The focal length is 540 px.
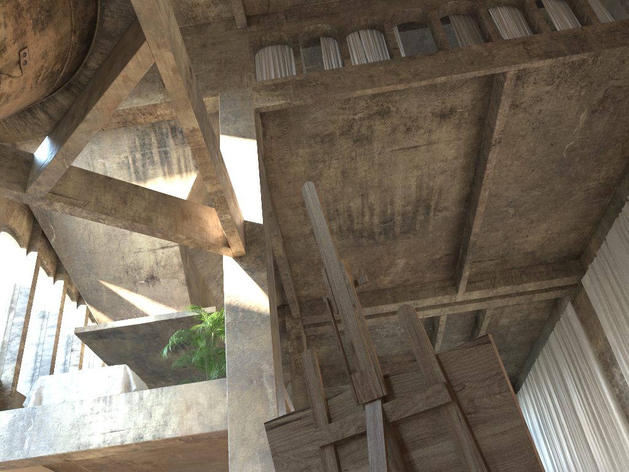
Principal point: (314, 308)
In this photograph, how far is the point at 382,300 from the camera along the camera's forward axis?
15.5m

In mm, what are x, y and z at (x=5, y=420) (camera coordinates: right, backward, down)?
(-4115, -7197, 1480)

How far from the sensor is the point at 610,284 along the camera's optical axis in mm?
13603

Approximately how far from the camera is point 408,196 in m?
12.4

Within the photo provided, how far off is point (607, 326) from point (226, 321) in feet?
36.8

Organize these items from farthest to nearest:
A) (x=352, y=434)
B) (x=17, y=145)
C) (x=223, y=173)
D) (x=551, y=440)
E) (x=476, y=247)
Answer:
1. (x=551, y=440)
2. (x=476, y=247)
3. (x=17, y=145)
4. (x=223, y=173)
5. (x=352, y=434)

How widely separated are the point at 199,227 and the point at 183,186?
3044mm

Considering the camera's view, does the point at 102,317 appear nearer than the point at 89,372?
No

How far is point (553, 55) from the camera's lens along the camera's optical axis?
908 cm

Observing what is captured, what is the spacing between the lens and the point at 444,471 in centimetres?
125

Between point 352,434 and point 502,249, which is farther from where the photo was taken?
point 502,249

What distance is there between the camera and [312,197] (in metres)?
1.54

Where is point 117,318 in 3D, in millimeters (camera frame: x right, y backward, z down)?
(-3784, -10344, 184)

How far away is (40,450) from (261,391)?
9.85 ft

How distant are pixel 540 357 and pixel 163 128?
15.2m

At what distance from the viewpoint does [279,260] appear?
42.8 feet

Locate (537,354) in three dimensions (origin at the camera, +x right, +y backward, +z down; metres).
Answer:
(8.23, -19.89, 1.67)

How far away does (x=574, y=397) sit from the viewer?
16.8 metres

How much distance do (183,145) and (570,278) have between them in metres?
11.2

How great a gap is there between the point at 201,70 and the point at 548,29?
622 cm

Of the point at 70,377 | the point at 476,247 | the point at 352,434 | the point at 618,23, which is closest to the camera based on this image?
the point at 352,434

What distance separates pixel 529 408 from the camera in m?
21.3

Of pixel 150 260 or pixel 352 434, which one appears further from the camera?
pixel 150 260
